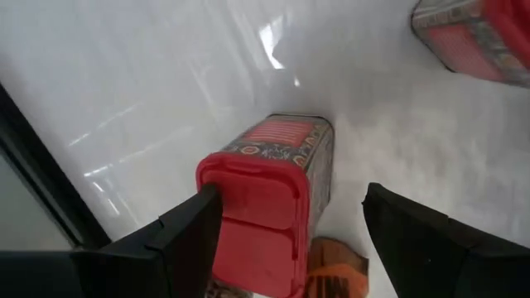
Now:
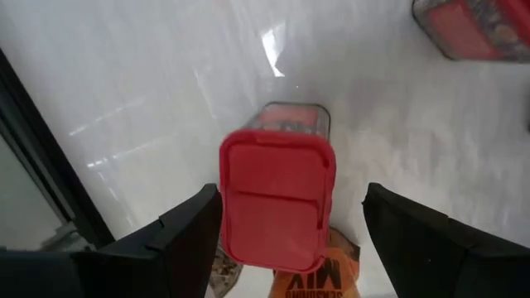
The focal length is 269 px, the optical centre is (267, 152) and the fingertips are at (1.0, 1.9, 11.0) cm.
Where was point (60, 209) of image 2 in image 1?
[61, 224]
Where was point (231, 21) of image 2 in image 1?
[226, 17]
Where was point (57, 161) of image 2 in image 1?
[53, 173]
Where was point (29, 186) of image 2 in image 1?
[26, 202]
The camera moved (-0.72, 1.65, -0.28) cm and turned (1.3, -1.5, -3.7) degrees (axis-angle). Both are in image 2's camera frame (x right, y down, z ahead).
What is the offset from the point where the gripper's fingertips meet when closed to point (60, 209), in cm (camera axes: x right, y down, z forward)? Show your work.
Match in image 1: (61, 224)
Lens distortion: small
With the camera's turn undone = (61, 224) rotated by (-1.3, 1.5, 3.7) degrees = (67, 216)
Disparity in x = 67 − 60 = 7 px, too small to triangulate
Depth by eye ≈ 22.7 cm
Right of the camera ≈ -17.7 cm
Down from the camera ≈ 4.9 cm
Offset = (right, down, depth) − fingertips = (-17.7, 4.9, 22.7) − (1.0, 1.9, 11.0) = (-18.7, 3.0, 11.7) cm
Is that point where the fingertips would close? no
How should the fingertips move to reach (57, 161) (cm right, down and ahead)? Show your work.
Match in image 1: (53, 173)
Lens distortion: small
With the camera's turn undone = (53, 173) rotated by (-1.3, 1.5, 3.7) degrees = (63, 165)
Disparity in x = 63 − 57 = 6 px, too small to triangulate
Depth by eye ≈ 21.6 cm
Right of the camera ≈ -17.1 cm
Down from the camera ≈ 0.7 cm
Offset = (right, down, depth) − fingertips = (-17.1, 0.7, 21.6) − (1.0, 1.9, 11.0) = (-18.1, -1.2, 10.6) cm
Is that point where the fingertips would close? no
